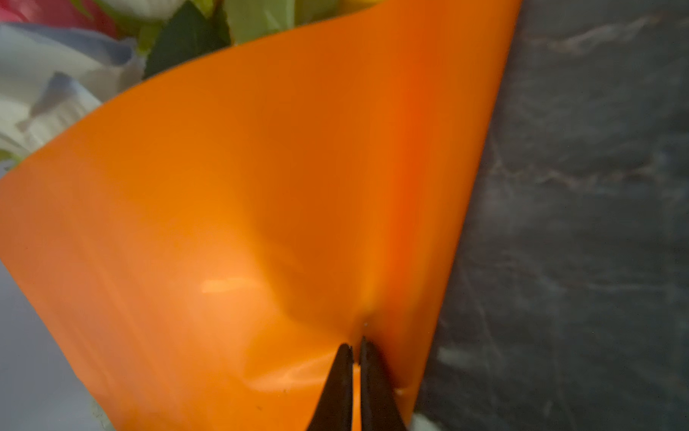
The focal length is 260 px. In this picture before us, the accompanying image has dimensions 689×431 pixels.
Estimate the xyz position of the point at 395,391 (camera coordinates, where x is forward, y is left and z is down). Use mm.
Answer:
(86, -17, 55)

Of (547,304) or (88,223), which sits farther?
(88,223)

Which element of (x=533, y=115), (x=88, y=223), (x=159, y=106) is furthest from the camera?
(x=88, y=223)

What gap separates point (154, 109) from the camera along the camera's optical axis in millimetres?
82

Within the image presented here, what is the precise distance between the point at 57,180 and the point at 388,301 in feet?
0.428

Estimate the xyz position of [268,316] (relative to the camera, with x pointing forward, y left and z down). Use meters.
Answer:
(0.096, 0.028, 0.035)

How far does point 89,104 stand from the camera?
9.5 cm

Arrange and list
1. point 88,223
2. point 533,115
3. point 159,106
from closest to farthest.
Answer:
point 533,115
point 159,106
point 88,223

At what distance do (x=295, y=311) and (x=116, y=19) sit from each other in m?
0.145

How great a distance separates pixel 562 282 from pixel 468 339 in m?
0.029

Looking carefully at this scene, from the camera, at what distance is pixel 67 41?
0.092 metres

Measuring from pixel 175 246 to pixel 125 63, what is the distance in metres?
0.070

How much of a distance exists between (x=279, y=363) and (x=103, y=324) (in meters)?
0.101

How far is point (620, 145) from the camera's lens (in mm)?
48

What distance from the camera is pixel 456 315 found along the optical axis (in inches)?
2.96

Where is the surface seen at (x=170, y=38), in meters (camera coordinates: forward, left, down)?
(0.096, 0.063, -0.060)

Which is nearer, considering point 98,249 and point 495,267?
point 495,267

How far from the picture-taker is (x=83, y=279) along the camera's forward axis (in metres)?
0.125

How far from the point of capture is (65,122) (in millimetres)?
94

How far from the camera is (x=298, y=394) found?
10.3cm

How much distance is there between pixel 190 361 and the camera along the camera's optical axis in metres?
0.117

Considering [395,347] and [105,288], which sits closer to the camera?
[395,347]

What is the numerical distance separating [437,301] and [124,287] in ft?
0.418
